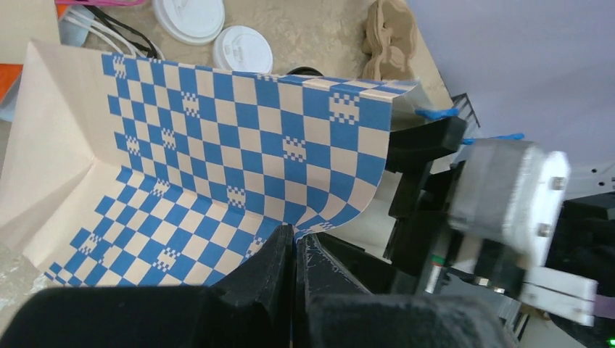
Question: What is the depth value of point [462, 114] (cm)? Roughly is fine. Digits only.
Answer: 76

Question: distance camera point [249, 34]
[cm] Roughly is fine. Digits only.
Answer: 45

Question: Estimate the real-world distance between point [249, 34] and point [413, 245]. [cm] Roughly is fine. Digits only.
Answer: 39

